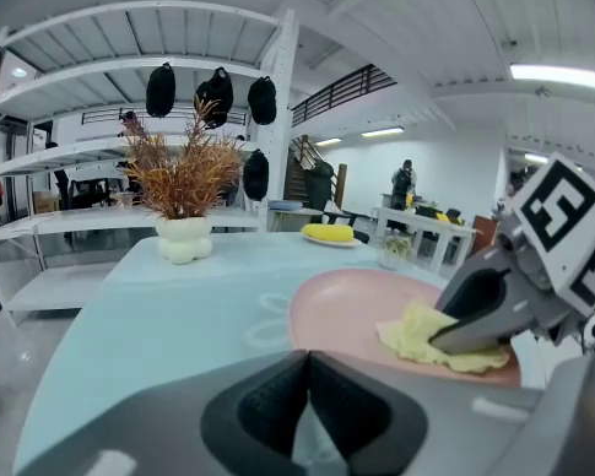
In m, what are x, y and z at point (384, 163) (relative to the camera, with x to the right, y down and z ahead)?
(2.148, -1.896, 4.259)

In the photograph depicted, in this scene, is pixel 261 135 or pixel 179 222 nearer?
pixel 179 222

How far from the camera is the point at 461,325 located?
119 millimetres

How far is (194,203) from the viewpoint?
290mm

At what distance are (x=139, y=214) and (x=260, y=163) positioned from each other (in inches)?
29.34

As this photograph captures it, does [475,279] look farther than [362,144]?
No

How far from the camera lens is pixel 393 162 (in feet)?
13.329

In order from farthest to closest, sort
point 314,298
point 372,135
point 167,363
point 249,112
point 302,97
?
point 302,97 → point 372,135 → point 249,112 → point 314,298 → point 167,363

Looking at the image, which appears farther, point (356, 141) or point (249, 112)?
point (356, 141)

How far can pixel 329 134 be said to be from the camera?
5.216m

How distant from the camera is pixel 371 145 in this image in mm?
4538

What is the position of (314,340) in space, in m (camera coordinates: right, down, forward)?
(0.016, 0.096, 0.157)

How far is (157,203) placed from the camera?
10.31 inches

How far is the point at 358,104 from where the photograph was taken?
11.958 feet

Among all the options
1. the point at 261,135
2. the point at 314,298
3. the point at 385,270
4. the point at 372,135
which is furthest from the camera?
the point at 372,135

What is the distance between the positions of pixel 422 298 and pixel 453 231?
1.071 m

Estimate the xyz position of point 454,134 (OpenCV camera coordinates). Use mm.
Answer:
(3093, -2177, 2808)

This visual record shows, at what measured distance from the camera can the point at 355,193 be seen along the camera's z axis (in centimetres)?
504.7

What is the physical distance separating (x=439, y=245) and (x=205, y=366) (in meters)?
1.326

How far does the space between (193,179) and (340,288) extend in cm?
27.2

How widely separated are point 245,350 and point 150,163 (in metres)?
0.286

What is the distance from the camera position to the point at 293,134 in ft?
19.365

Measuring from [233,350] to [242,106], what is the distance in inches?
63.56
